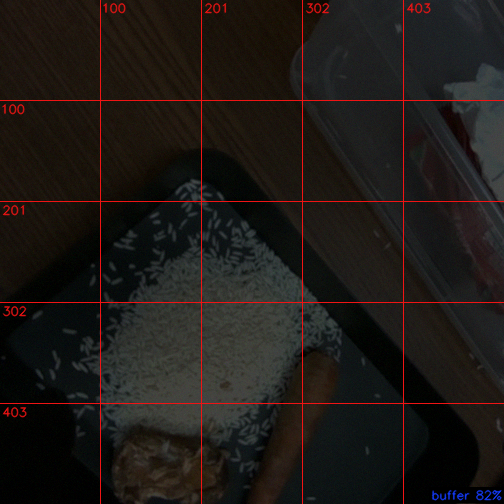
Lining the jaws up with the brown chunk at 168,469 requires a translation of 68 millimetres to the left and 147 millimetres down.
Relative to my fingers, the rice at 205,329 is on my left.
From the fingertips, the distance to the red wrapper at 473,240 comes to 222 millimetres.
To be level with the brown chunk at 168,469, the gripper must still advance 103 millimetres.
